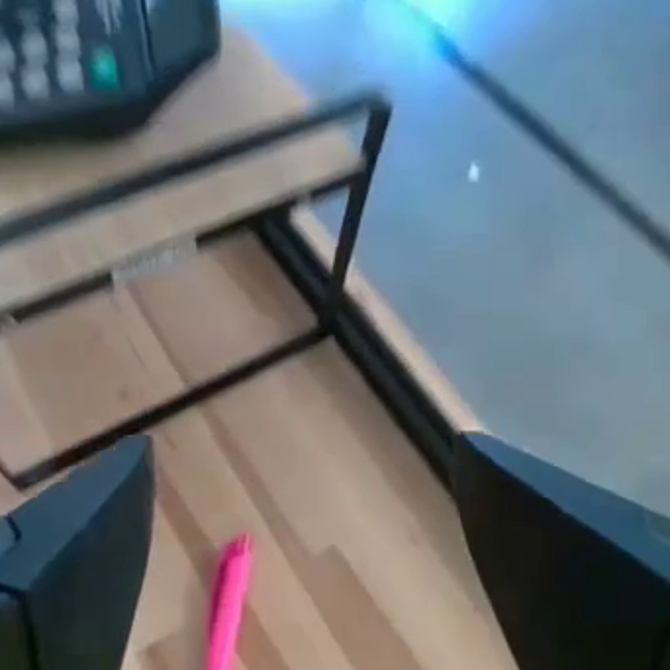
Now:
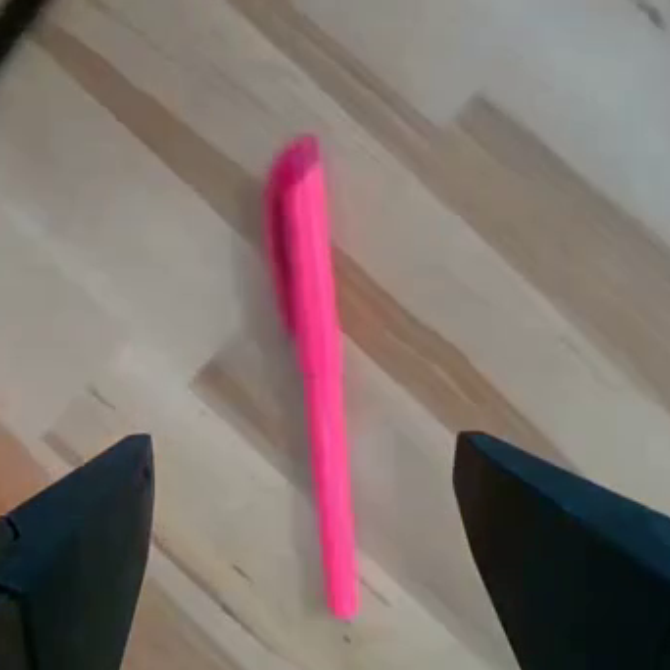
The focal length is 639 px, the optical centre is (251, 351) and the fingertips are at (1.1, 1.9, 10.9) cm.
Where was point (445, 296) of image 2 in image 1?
[297, 648]
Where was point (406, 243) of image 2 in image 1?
[283, 610]
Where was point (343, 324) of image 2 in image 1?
[237, 646]
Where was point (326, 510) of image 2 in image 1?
out of view
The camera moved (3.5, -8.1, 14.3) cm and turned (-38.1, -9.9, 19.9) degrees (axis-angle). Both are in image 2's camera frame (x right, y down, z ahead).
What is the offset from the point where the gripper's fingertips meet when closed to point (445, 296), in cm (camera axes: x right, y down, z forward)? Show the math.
Match in image 1: (297, 648)
Lens distortion: small
Without the rotation = (297, 648) rotated by (38.1, 9.9, -19.9) degrees = (429, 158)
Parallax in y = 158 - 296 = -138 px
Pixels from centre = 158 - 351 = -193 px
Depth = (focal length * move down - pixels from centre * move ahead) / parallax = (639 * (-8.1) - (-193) * 14.3) / (-138) = (-5175.9 - (-2759.9)) / (-138) = -2416 / (-138) = 17.5 cm
Right of the camera = (x - centre x) * depth / focal length = (445 - 251) * 17.5 / 639 = 5.3 cm
Down from the camera = (y - centre y) * depth / focal length = (296 - 351) * 17.5 / 639 = -1.5 cm
Offset = (right, down, depth) - fingertips = (5.3, -1.5, 17.5) - (1.1, 1.9, 10.9) = (4.2, -3.4, 6.6) cm
Between the fingers? no
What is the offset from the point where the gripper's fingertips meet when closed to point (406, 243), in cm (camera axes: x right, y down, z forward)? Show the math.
Match in image 1: (283, 610)
Lens distortion: small
Without the rotation = (283, 610) rotated by (38.1, 9.9, -19.9) degrees = (407, 129)
Parallax in y = 129 - 243 = -114 px
Pixels from centre = 129 - 351 = -222 px
Depth = (focal length * move down - pixels from centre * move ahead) / parallax = (639 * (-8.1) - (-222) * 14.3) / (-114) = (-5175.9 - (-3174.6)) / (-114) = -2001.3 / (-114) = 17.6 cm
Right of the camera = (x - centre x) * depth / focal length = (406 - 251) * 17.6 / 639 = 4.3 cm
Down from the camera = (y - centre y) * depth / focal length = (243 - 351) * 17.6 / 639 = -3.0 cm
Offset = (right, down, depth) - fingertips = (4.3, -3.0, 17.6) - (1.1, 1.9, 10.9) = (3.2, -4.9, 6.7) cm
Between the fingers? no
